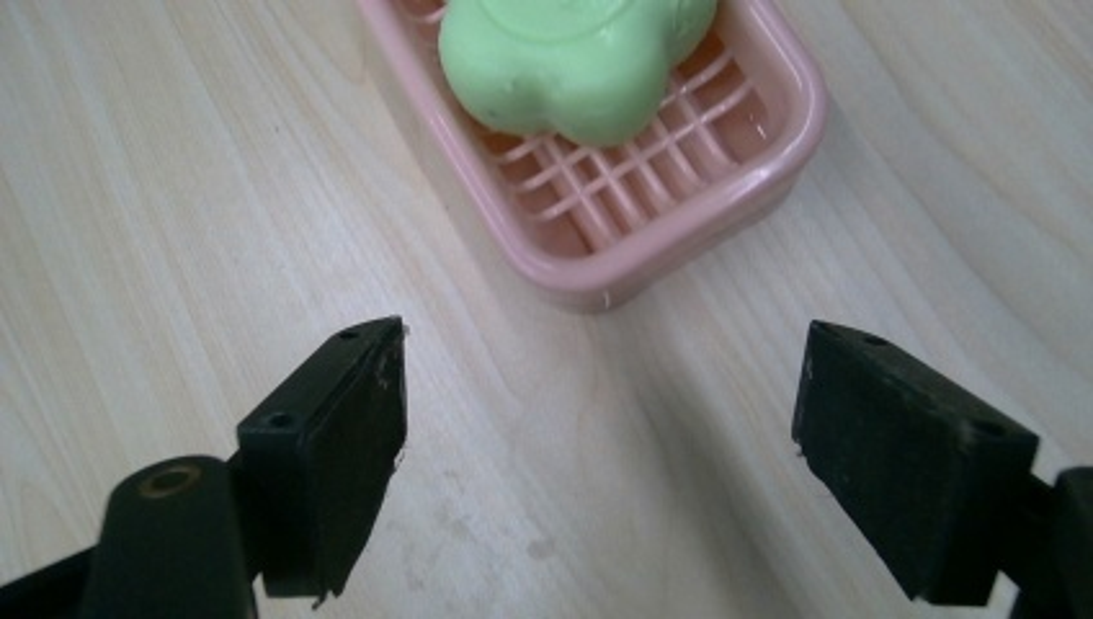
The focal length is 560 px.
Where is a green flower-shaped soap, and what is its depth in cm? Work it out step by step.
Pixel: (560, 65)
Opposite edges: (447, 73), (666, 73)
Size in pixels = 666 - 447 = 219 px
Actual size ≈ 4.9 cm
Depth = focal length · actual size / size in pixels = 560 · 4.9 / 219 = 12.5 cm
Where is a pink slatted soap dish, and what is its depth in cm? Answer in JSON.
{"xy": [596, 215], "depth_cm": 14.8}
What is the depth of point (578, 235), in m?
0.15
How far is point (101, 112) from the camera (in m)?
0.20
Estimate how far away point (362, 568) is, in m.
0.17
